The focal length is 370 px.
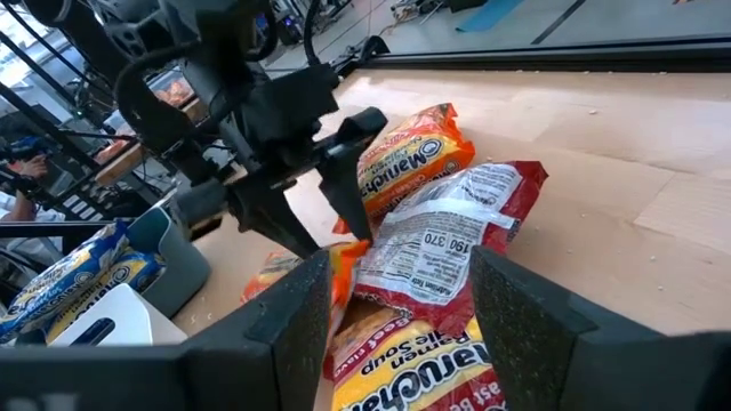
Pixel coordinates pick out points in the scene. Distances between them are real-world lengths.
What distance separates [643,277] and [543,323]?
17.4 cm

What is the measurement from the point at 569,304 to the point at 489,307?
0.078ft

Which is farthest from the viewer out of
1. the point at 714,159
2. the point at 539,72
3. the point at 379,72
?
the point at 379,72

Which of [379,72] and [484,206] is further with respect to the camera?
[379,72]

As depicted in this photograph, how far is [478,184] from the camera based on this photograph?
22.1 cm

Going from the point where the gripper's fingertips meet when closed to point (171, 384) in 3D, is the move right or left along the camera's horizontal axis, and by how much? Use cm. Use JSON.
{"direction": "left", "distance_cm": 3.0}

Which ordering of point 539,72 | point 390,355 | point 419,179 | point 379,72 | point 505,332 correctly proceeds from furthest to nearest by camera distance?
point 379,72 > point 539,72 > point 419,179 > point 390,355 > point 505,332

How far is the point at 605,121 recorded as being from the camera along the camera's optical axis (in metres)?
0.29

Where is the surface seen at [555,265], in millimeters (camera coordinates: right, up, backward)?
(118, -37, -228)

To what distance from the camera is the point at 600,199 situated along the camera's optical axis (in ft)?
0.81

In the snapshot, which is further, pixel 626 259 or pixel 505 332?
pixel 626 259

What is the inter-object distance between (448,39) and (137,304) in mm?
3197

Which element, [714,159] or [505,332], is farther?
[714,159]

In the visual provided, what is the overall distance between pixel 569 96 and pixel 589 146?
0.263 feet

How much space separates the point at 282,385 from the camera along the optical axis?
0.213ft

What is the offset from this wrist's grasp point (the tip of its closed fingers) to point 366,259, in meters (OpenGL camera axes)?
(-0.009, -0.018, -0.138)

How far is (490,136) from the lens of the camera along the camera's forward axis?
0.36m

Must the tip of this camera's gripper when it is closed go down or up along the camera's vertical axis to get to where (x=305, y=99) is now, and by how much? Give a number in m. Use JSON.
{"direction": "up", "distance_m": 0.089}

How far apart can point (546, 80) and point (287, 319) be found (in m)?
0.40

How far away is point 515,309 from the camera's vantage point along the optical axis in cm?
7.9

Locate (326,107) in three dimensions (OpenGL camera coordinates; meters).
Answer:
(-0.027, 0.068, -0.261)

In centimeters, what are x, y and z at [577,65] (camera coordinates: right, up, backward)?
(20.7, 13.5, -35.9)

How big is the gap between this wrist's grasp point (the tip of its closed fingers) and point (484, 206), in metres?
0.12

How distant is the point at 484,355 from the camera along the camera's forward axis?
151mm

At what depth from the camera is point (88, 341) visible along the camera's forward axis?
335mm

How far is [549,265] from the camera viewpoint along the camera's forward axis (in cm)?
23.1

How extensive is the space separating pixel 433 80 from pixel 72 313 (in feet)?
1.70
